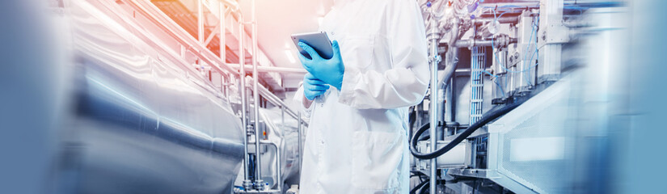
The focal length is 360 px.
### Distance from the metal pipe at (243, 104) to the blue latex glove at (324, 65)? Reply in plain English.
Looks like 0.83 m.

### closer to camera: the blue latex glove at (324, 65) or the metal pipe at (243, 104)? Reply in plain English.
Pretty sure it's the blue latex glove.

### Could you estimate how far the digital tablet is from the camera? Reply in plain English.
It's about 1.32 m away.

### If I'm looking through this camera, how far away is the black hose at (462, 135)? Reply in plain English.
The black hose at (462, 135) sits about 2.03 m away.

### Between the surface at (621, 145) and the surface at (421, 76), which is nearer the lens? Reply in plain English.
The surface at (621, 145) is nearer the lens.

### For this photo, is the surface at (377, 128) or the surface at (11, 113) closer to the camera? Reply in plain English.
It looks like the surface at (11, 113) is nearer.

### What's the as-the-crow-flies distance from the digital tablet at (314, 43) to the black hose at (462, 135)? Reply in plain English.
Around 1.14 m.

